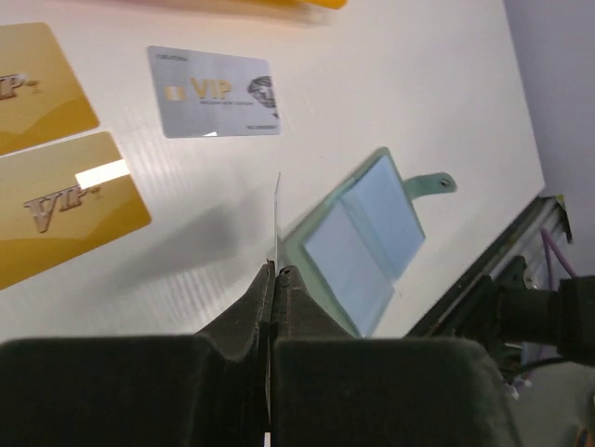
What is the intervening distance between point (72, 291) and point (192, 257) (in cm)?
6.3

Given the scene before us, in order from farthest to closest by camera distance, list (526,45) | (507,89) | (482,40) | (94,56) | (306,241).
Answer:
1. (526,45)
2. (507,89)
3. (482,40)
4. (306,241)
5. (94,56)

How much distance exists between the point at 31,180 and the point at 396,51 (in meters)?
0.33

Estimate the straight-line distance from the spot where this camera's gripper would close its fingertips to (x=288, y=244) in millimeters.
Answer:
107

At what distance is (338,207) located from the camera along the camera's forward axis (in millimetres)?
284

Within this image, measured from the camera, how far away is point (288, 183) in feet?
0.87

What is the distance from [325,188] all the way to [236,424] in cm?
23.9

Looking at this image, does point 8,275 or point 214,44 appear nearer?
point 8,275

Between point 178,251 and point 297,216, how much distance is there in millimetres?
92

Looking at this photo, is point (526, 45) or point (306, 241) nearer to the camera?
point (306, 241)

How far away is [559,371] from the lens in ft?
1.89

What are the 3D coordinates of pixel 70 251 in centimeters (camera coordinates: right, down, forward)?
(-11.2, 1.2, 17.6)

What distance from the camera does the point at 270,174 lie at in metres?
0.25

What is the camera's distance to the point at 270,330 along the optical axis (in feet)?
0.27

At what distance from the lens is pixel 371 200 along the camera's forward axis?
12.02 inches

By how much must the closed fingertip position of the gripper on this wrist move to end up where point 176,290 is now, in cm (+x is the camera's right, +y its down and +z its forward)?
(-6.4, 1.7, 5.8)

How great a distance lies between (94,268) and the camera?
0.18m

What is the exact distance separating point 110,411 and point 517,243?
585mm

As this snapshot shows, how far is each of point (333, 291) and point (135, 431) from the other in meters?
0.24

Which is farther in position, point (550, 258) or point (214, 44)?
point (550, 258)

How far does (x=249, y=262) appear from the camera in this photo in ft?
0.78

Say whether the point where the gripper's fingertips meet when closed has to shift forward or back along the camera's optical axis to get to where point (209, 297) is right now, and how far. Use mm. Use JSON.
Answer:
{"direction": "forward", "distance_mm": 71}

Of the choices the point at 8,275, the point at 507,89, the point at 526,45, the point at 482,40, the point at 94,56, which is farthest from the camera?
the point at 526,45

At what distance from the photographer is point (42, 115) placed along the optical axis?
173 millimetres

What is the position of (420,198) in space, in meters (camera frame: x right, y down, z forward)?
(0.122, -0.030, 0.369)

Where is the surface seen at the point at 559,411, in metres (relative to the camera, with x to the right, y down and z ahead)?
(0.407, 0.287, 0.565)

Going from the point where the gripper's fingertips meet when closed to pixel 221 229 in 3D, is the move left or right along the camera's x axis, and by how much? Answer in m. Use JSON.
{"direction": "left", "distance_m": 0.043}
